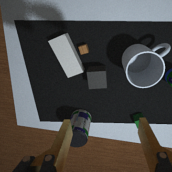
Q: Distance of the cube @ [97, 77] from the lens?
A: 377mm
Q: From the camera's point of view, which is nearer: the spot at pixel [71, 107] or the block @ [67, 55]?
A: the block @ [67, 55]
Q: Answer this for the image: the spot at pixel [34, 153] closer to the camera than the can @ [80, 127]?
A: no
Q: depth of the spot at pixel [90, 15]
A: 363mm
Q: Distance, the cube @ [97, 77] to the can @ [80, 127]?
A: 164mm
